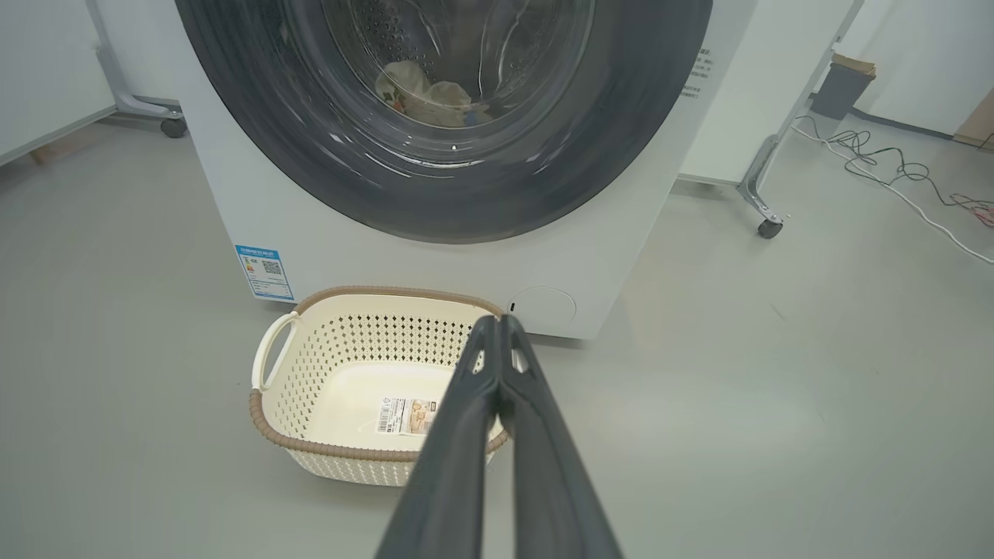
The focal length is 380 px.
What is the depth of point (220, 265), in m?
0.737
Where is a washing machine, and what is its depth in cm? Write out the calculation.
Position in the image: (443, 140)
Opposite edges: (203, 169), (678, 169)
Size in pixels = 678 - 203 = 475 px
Actual size ≈ 58.8 cm
Depth = focal length × actual size / size in pixels = 380 × 58.8 / 475 = 47.0 cm
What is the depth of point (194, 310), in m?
0.646
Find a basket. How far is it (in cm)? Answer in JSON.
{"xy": [346, 398], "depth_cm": 55.3}
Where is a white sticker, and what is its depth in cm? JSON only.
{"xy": [405, 414], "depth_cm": 54.3}
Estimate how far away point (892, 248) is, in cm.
116.1
